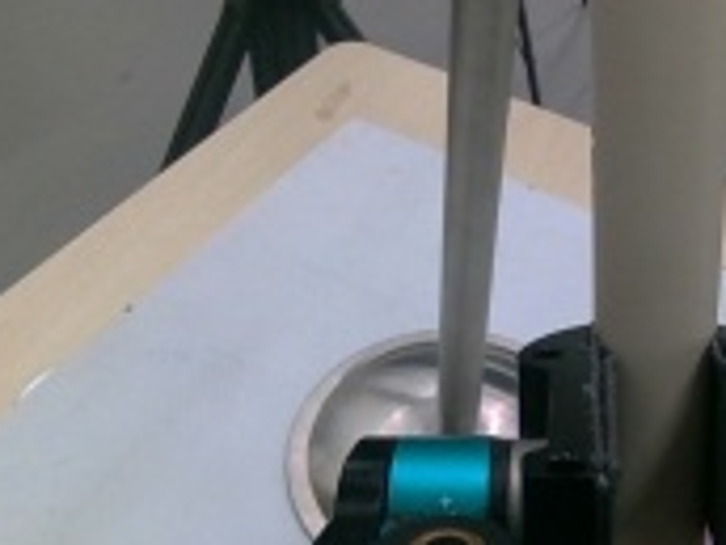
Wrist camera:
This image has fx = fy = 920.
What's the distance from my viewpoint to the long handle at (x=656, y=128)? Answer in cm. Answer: Approximately 8.3 cm.
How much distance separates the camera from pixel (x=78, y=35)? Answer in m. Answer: Close to 1.893 m.
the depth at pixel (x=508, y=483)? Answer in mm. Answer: Somewhere near 72 mm.
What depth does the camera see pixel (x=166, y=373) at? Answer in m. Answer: Close to 0.458 m.
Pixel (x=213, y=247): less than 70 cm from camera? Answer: Yep
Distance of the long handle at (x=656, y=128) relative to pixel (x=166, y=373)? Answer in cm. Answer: Roughly 39.7 cm.
